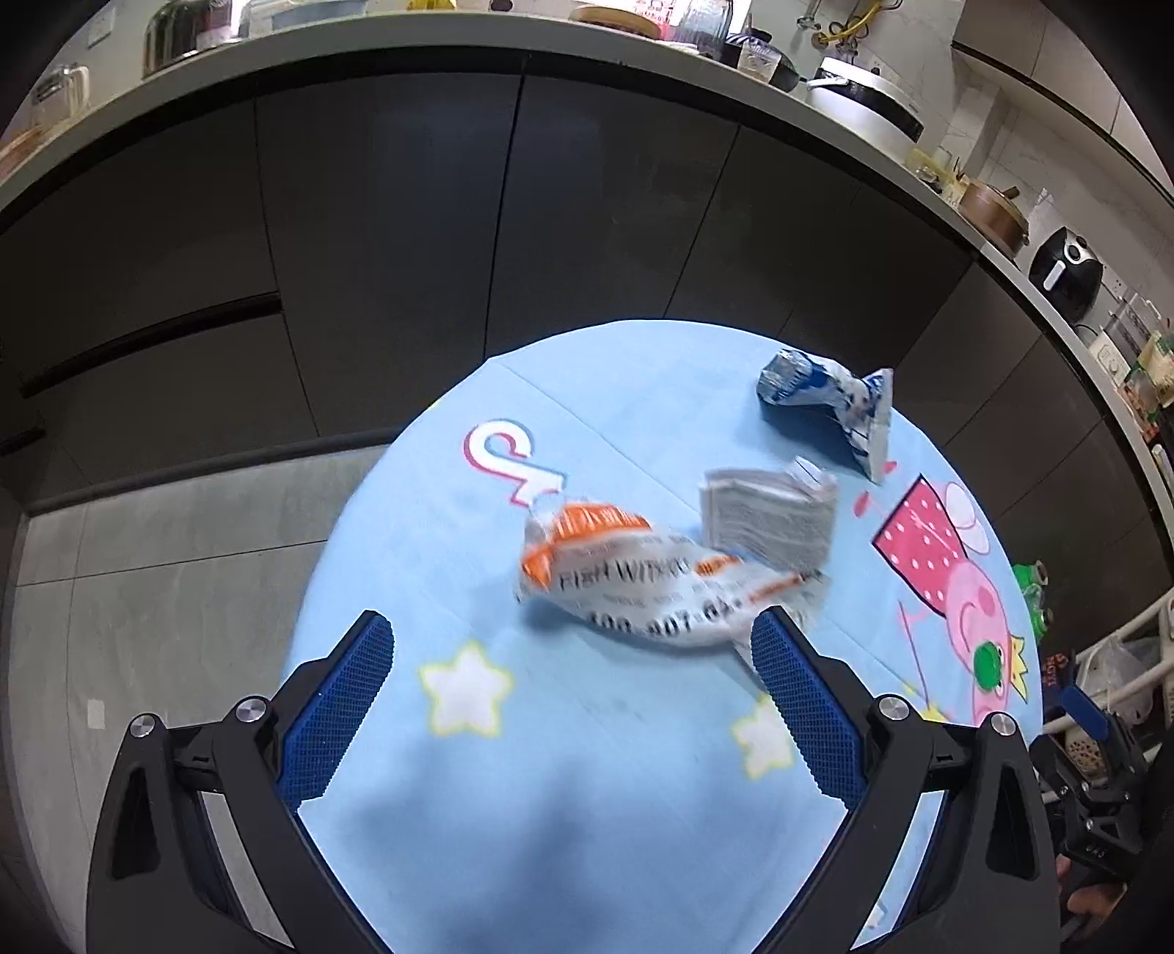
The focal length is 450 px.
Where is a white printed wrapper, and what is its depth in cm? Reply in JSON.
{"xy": [629, 577], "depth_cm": 17.2}
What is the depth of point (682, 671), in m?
0.185
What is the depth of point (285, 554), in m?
0.718
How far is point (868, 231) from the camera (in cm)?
70.3
